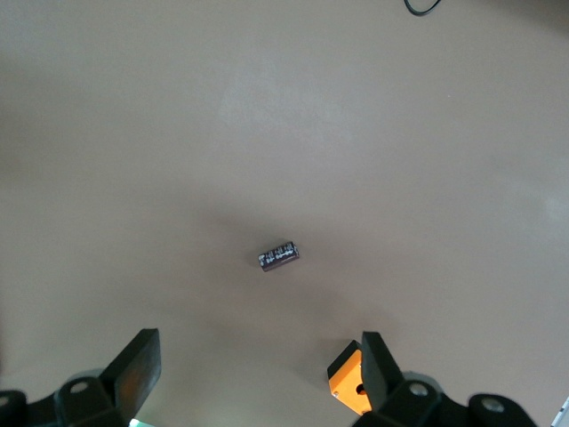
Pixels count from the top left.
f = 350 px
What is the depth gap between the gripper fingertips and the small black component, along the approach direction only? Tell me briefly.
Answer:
I'd say 0.383 meters.
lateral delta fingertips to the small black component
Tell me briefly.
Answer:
0.003 meters to the right or so.
